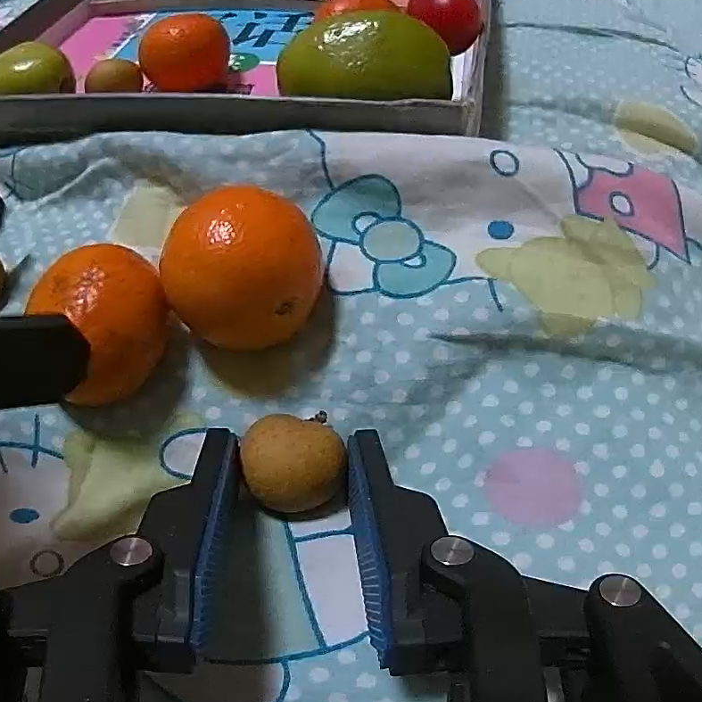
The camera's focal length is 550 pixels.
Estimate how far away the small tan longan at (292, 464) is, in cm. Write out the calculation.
Actual size ~ 2.3 cm
Opposite edges: (292, 414), (294, 518)
Apparent size = sqrt((294 - 292)**2 + (518 - 414)**2) = 104 px
Depth = focal length * actual size / apparent size = 550 * 2.3 / 104 = 12.2 cm
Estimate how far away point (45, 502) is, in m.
0.118
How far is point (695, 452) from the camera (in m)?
0.103
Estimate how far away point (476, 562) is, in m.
0.075
